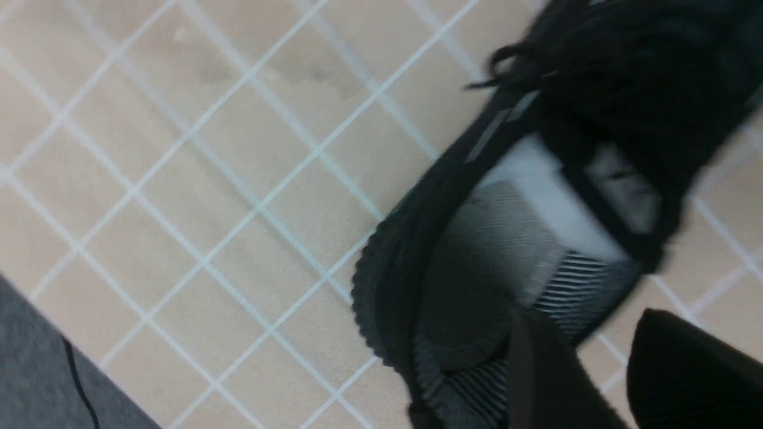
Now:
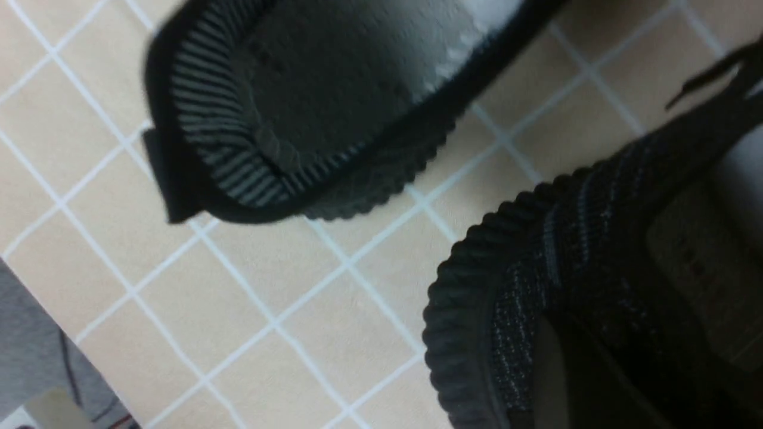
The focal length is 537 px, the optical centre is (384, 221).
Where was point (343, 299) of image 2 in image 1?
out of view
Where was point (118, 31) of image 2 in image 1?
[260, 240]
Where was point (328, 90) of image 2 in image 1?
[456, 297]
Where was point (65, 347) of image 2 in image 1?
out of view
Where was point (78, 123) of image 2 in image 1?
[231, 314]
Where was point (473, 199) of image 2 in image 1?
hidden
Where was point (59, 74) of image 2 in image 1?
[211, 277]
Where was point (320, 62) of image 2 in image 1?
[448, 277]
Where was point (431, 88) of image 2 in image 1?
[533, 290]
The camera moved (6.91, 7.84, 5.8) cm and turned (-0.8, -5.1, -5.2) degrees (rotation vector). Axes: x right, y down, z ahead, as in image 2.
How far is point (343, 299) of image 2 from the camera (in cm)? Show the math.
In image 1: out of view, so can't triangulate
Depth ≈ 22.0 cm
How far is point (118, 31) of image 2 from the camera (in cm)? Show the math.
In image 1: (260, 240)
Lens distortion: small
With the camera's turn undone = (260, 240) rotated by (0.8, 5.1, 5.2) degrees = (309, 223)
Disparity in y = 223 − 31 = 192 px
Pixels from centre = 223 − 221 = 2 px
Depth = (focal length × move down − pixels from centre × move ahead) ÷ disparity = (537 × 7.84 − 2 × 5.8) ÷ 192 = (4210.08 − 11.6) ÷ 192 = 4198.48 ÷ 192 = 21.9 cm
